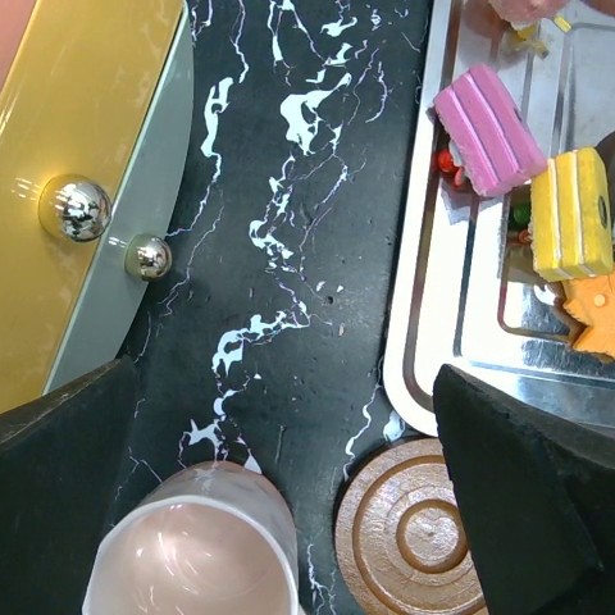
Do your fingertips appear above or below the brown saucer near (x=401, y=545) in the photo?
Above.

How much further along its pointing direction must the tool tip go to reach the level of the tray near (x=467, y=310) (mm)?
Roughly 109 mm.

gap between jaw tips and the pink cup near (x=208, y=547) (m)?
Roughly 0.178 m.

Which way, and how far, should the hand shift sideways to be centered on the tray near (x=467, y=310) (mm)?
106 mm to the right.

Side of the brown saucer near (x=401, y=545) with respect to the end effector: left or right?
Right.

